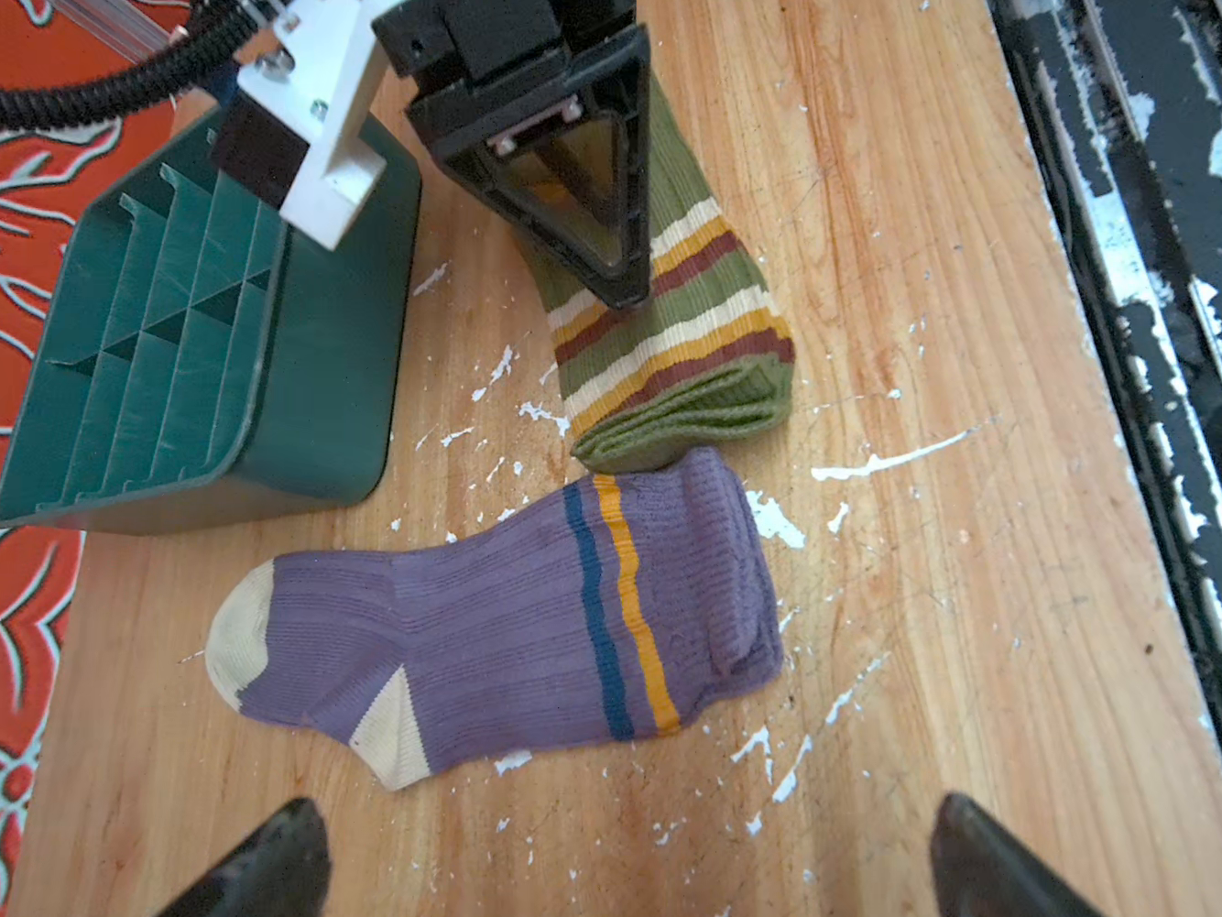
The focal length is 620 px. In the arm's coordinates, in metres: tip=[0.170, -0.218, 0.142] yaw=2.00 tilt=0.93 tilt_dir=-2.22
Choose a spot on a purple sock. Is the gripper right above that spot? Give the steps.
Purple sock: at (573, 627)
Spot straight below the gripper: (830, 759)
Gap right in the image ≈ -0.095 m
Gap up in the image ≈ 0.044 m
Image right, in the arm's axes = (cos(yaw), sin(yaw)) = (cos(2.00), sin(2.00)) = (-0.416, 0.909)
Image up, in the arm's axes = (-sin(yaw), cos(yaw)) = (-0.909, -0.416)
Move = gap right × image right + gap up × image up = -0.095 × (-0.416, 0.909) + 0.044 × (-0.909, -0.416) = (0.000, -0.105) m
New position = tip + move = (0.170, -0.218) + (0.000, -0.105) = (0.170, -0.323) m
Distance to move = √(0.000² + (-0.105)²) = 0.105 m
Lined up (within 0.02 m)? 0.105 ≥ 0.02, so no
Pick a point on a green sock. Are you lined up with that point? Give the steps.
Green sock: at (677, 368)
Spot straight below the gripper: (830, 759)
Gap right in the image ≈ -0.042 m
Gap up in the image ≈ 0.138 m
Image right, in the arm's axes = (cos(yaw), sin(yaw)) = (cos(2.00), sin(2.00)) = (-0.416, 0.909)
Image up, in the arm's axes = (-sin(yaw), cos(yaw)) = (-0.909, -0.416)
Move = gap right × image right + gap up × image up = -0.042 × (-0.416, 0.909) + 0.138 × (-0.909, -0.416) = (-0.108, -0.096) m
New position = tip + move = (0.170, -0.218) + (-0.108, -0.096) = (0.062, -0.314) m
Distance to move = √((-0.108)² + (-0.096)²) = 0.144 m
Lined up (within 0.02 m)? 0.144 ≥ 0.02, so no
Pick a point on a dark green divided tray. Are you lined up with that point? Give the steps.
Dark green divided tray: at (280, 379)
Spot straight below the gripper: (830, 759)
Gap right in the image ≈ -0.218 m
Gap up in the image ≈ 0.153 m
Image right, in the arm's axes = (cos(yaw), sin(yaw)) = (cos(2.00), sin(2.00)) = (-0.416, 0.909)
Image up, in the arm's axes = (-sin(yaw), cos(yaw)) = (-0.909, -0.416)
Move = gap right × image right + gap up × image up = -0.218 × (-0.416, 0.909) + 0.153 × (-0.909, -0.416) = (-0.048, -0.262) m
New position = tip + move = (0.170, -0.218) + (-0.048, -0.262) = (0.122, -0.480) m
Distance to move = √((-0.048)² + (-0.262)²) = 0.266 m
Lined up (within 0.02 m)? 0.266 ≥ 0.02, so no
